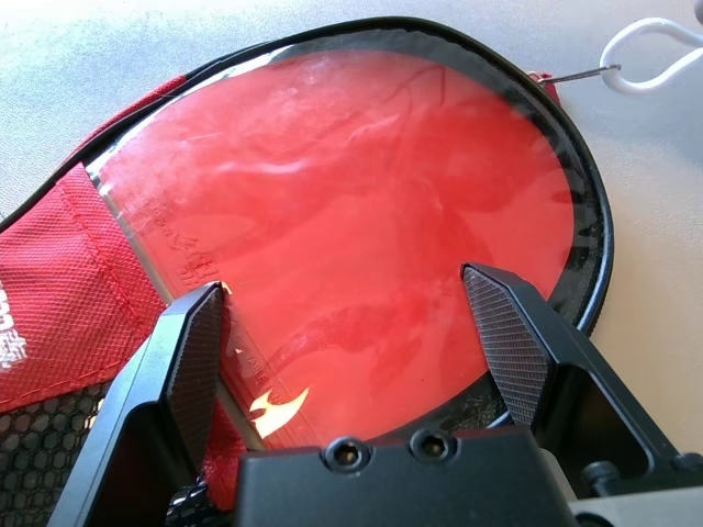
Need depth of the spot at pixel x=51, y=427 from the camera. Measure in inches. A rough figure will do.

5 in

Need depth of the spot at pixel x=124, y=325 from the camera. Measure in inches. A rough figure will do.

5 in

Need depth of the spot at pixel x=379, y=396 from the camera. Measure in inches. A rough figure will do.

5 in

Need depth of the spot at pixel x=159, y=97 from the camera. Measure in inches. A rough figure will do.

6 in

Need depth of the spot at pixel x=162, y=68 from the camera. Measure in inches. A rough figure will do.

8 in

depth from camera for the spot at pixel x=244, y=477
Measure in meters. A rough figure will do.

0.06 m

